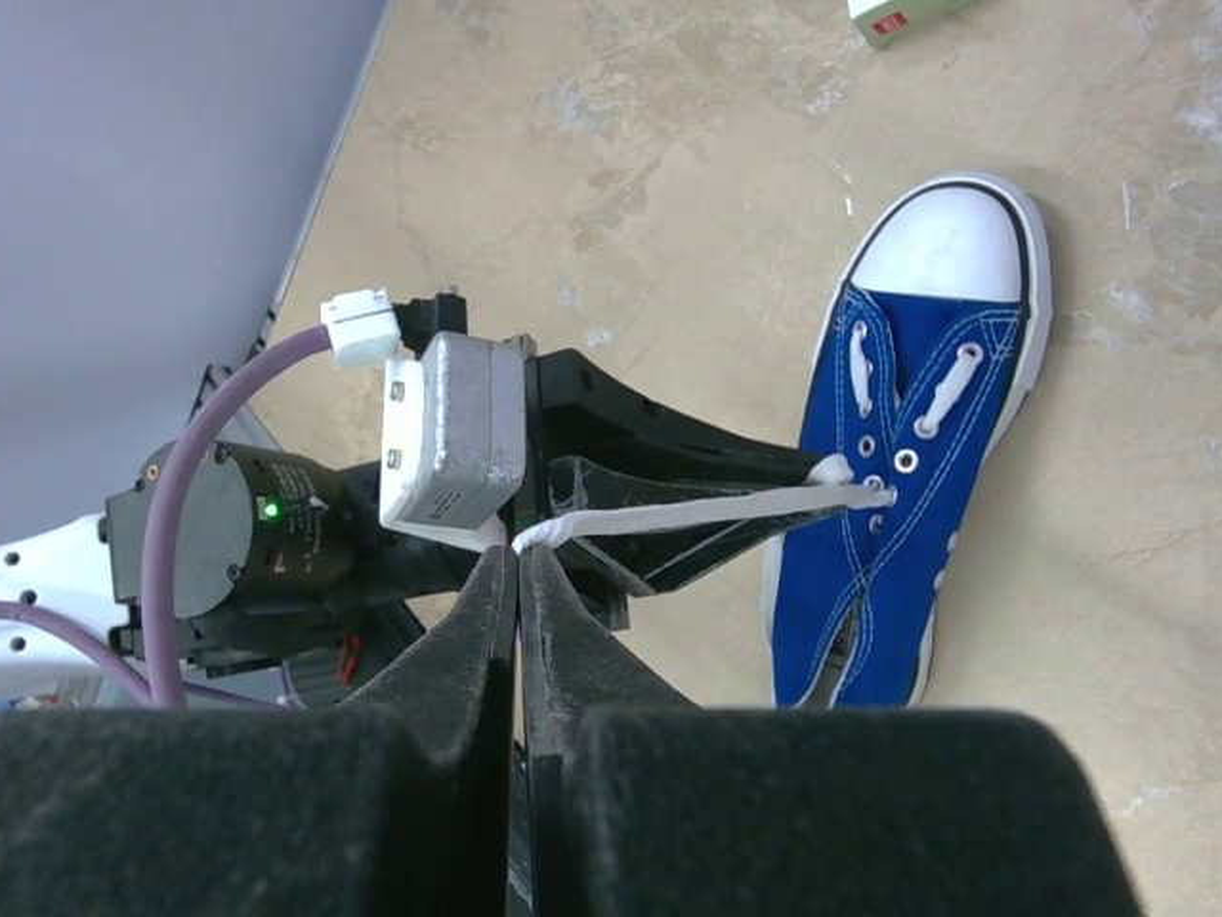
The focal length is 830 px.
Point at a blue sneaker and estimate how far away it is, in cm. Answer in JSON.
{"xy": [930, 352], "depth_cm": 33.3}
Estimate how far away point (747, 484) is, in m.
0.299
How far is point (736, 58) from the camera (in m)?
0.446
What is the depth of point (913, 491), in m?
0.336
